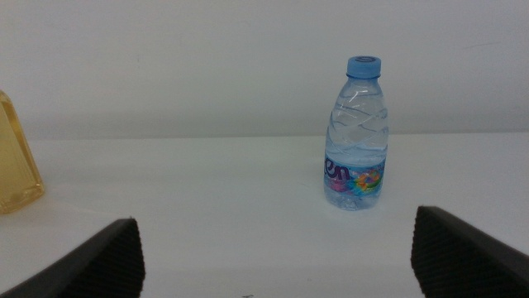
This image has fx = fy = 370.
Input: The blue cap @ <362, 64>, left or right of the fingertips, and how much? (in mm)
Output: 87 mm right.
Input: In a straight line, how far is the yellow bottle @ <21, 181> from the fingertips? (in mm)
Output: 446 mm.
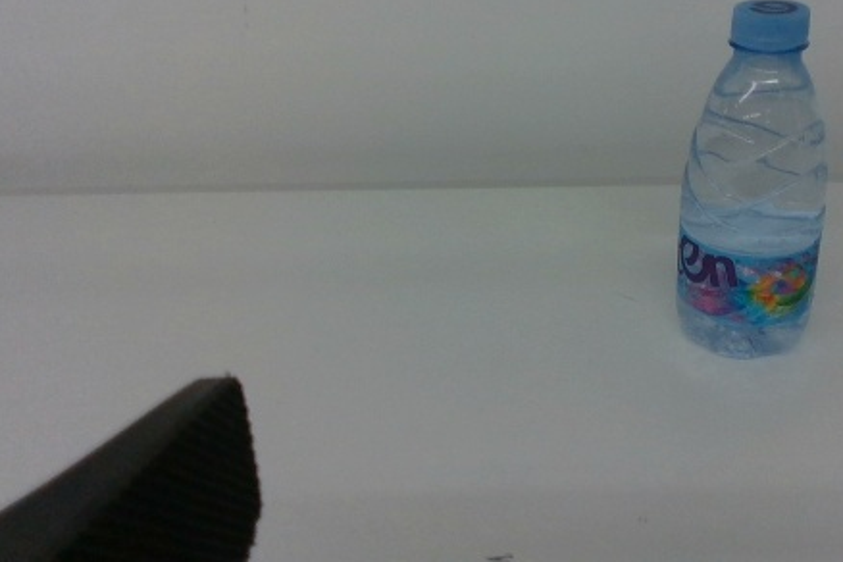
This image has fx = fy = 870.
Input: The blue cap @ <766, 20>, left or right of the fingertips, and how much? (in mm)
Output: 87 mm right.
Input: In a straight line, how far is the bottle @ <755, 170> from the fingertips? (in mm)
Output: 274 mm.
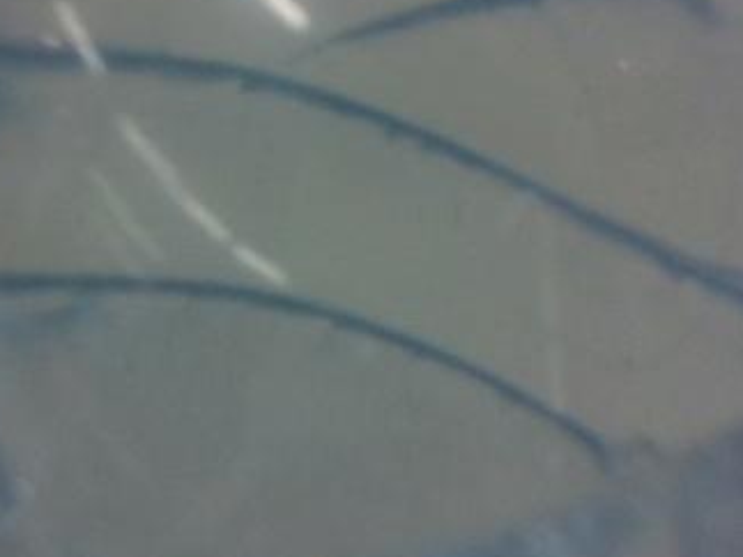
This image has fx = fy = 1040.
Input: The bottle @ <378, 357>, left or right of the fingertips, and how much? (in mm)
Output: 15 mm right.
